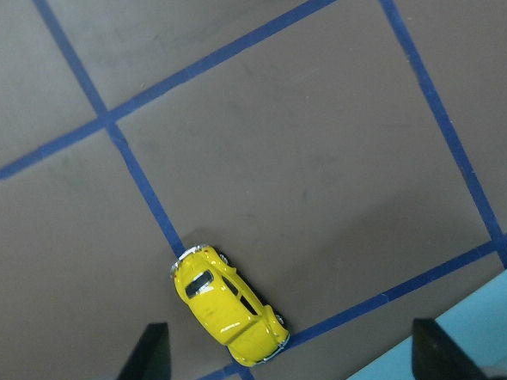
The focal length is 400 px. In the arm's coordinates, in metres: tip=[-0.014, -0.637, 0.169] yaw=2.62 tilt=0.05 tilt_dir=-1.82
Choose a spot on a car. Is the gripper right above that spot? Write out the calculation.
Car: at (246, 325)
Spot straight below the gripper: (276, 241)
Offset right in the image ≈ -0.025 m
Offset up in the image ≈ -0.061 m
Image right, in the arm's axes = (cos(yaw), sin(yaw)) = (cos(2.62), sin(2.62)) = (-0.867, 0.498)
Image up, in the arm's axes = (-sin(yaw), cos(yaw)) = (-0.498, -0.867)
Move = offset right × image right + offset up × image up = -0.025 × (-0.867, 0.498) + (-0.061) × (-0.498, -0.867) = (0.052, 0.040) m
Target = tip + move = (-0.014, -0.637) + (0.052, 0.040) = (0.038, -0.597) m
Length of the move = √(0.052² + 0.040²) = 0.066 m
Lined up (within 0.02 m)? 0.066 ≥ 0.02, so no
